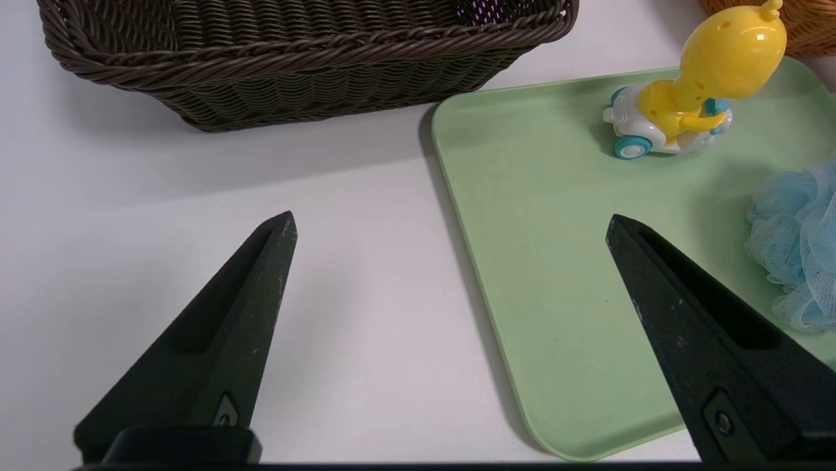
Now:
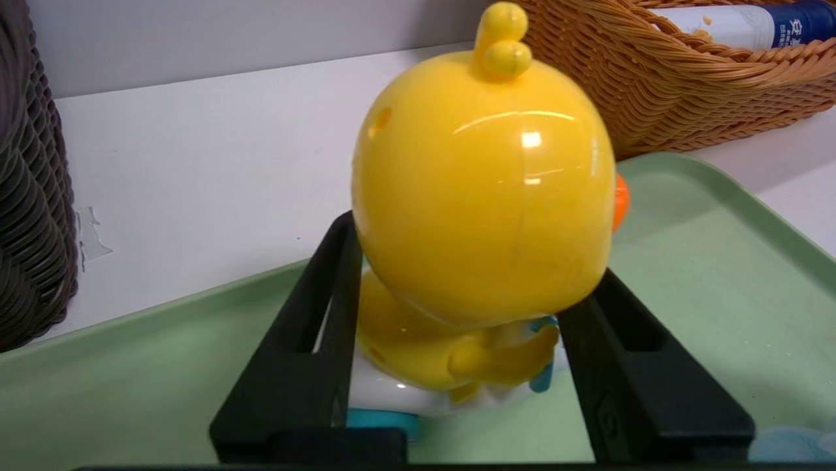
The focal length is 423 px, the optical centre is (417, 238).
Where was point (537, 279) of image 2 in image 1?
[729, 76]
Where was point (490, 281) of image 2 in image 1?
[715, 74]
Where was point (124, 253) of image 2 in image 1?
hidden
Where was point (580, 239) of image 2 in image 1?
[747, 65]
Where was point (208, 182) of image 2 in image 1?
hidden
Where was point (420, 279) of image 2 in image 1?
[691, 71]
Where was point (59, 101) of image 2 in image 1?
out of view
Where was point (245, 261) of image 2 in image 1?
[547, 76]
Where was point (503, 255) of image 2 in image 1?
[723, 66]
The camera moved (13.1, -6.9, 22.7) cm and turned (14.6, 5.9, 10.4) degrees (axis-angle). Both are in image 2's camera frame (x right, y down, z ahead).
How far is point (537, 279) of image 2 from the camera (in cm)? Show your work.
Match in image 1: (729, 76)
Lens distortion: small
With the camera's turn undone = (729, 76) rotated by (-14.6, -5.9, -10.4) degrees = (627, 154)
Disparity in y = 154 - 279 = -125 px
Pixels from centre = 154 - 238 = -84 px
Depth = (focal length · move down - pixels from centre · move ahead) / disparity = (423 · (-6.9) - (-84) · 22.7) / (-125) = (-2918.7 - (-1906.8)) / (-125) = -1011.9 / (-125) = 8.1 cm
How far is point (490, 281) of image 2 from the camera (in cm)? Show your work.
Match in image 1: (715, 74)
Lens distortion: small
With the camera's turn undone = (715, 74) rotated by (-14.6, -5.9, -10.4) degrees = (616, 154)
Disparity in y = 154 - 281 = -127 px
Pixels from centre = 154 - 238 = -84 px
Depth = (focal length · move down - pixels from centre · move ahead) / disparity = (423 · (-6.9) - (-84) · 22.7) / (-127) = (-2918.7 - (-1906.8)) / (-127) = -1011.9 / (-127) = 8.0 cm
